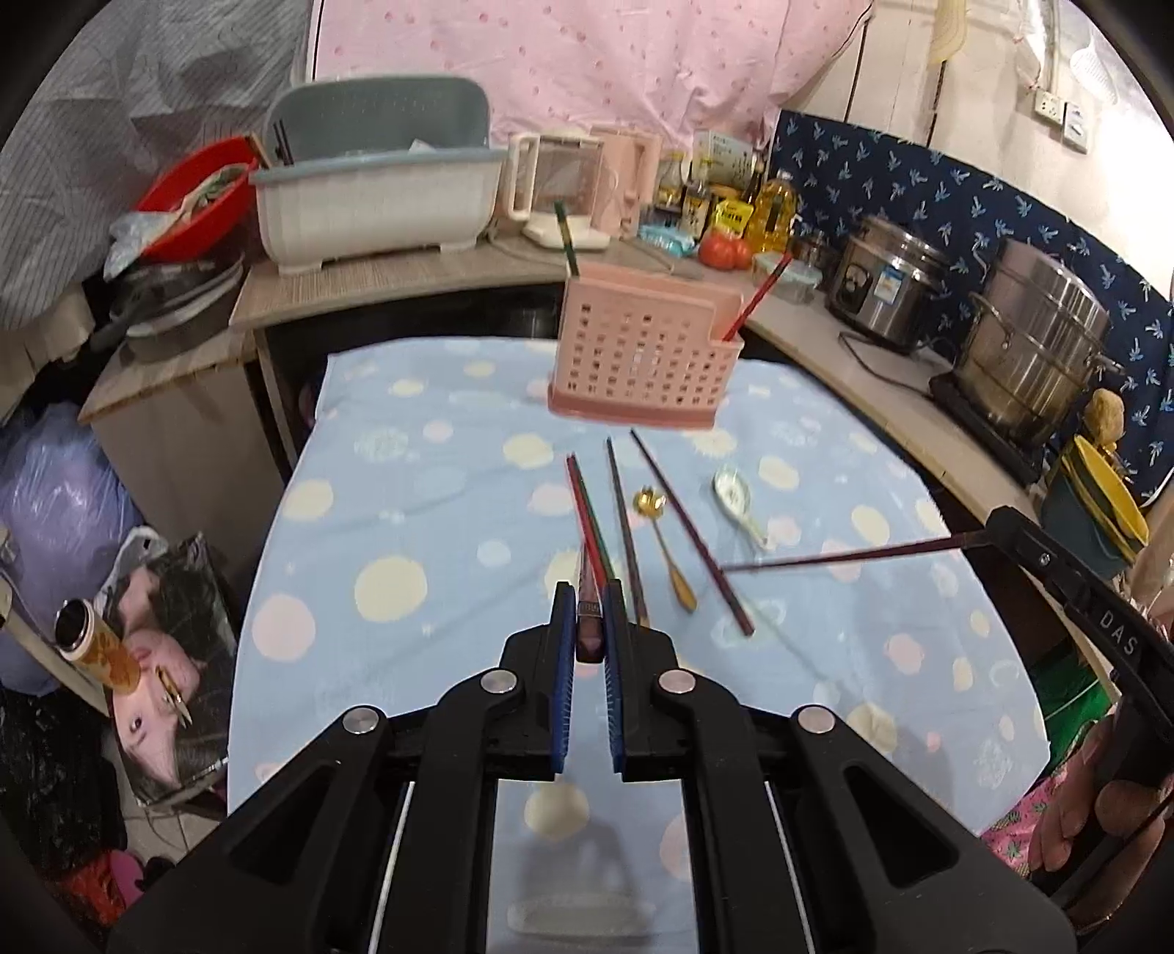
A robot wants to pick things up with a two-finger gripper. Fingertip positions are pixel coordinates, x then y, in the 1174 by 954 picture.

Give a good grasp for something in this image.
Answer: [[704, 497], [758, 504]]

